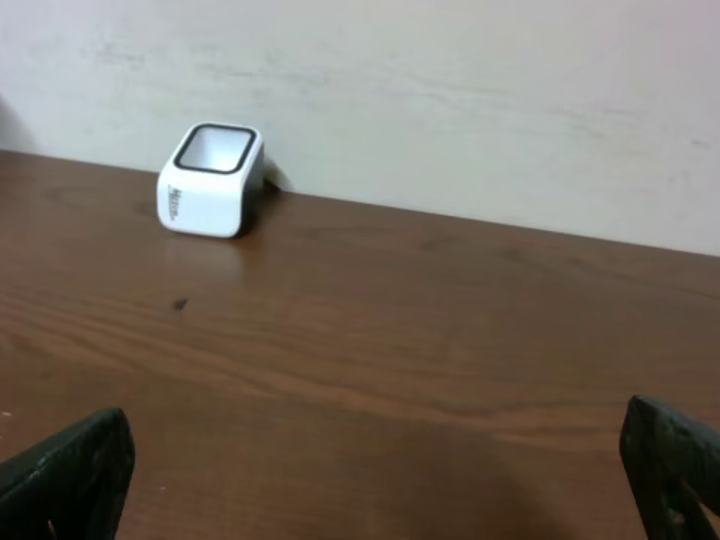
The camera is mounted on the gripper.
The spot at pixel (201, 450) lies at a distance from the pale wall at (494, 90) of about 46 cm.
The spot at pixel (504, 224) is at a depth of 60 cm.
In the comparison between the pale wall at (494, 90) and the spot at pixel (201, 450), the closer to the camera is the spot at pixel (201, 450).
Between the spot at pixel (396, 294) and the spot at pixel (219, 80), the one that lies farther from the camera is the spot at pixel (219, 80).
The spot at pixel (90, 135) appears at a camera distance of 64 cm.
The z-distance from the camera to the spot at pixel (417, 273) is 48 cm.
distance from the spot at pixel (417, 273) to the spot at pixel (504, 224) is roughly 19 cm
